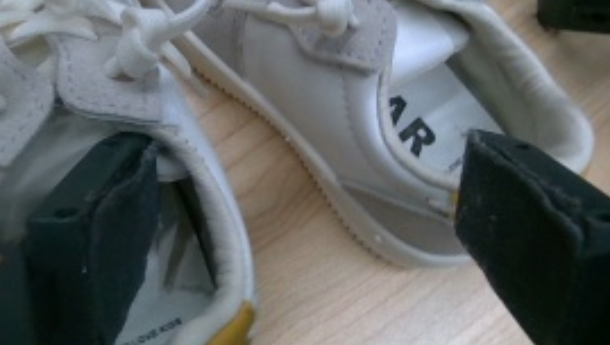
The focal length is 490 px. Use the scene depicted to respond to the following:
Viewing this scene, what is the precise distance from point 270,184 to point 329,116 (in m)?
0.04

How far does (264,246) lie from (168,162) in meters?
0.07

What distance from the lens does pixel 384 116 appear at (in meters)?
0.12

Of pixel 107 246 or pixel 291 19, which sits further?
pixel 291 19

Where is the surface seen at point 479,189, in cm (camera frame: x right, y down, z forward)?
(3.2, 0.3, 9.5)

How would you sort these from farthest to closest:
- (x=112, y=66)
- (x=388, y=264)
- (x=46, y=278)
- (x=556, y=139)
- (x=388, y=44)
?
(x=388, y=264)
(x=556, y=139)
(x=388, y=44)
(x=112, y=66)
(x=46, y=278)

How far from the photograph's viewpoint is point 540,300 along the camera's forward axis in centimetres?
7.8

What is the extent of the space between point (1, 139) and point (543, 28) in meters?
0.22

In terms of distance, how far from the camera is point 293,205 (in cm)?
16.5

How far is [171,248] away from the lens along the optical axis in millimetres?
130

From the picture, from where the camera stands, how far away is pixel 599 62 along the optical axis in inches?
8.87

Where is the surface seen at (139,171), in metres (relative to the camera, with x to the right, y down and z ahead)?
(-0.028, 0.000, 0.082)

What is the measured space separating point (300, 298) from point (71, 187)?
98mm

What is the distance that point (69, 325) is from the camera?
6.8cm

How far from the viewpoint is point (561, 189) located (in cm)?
7.7

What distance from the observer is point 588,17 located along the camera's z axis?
0.647 ft

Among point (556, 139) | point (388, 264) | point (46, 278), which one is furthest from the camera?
point (388, 264)

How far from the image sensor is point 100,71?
0.09 meters

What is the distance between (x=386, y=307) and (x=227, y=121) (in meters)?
0.08

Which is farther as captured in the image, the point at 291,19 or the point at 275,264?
the point at 275,264

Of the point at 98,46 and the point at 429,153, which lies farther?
the point at 429,153

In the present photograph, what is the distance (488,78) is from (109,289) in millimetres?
128

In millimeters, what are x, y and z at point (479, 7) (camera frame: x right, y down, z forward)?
(48, -46, 138)
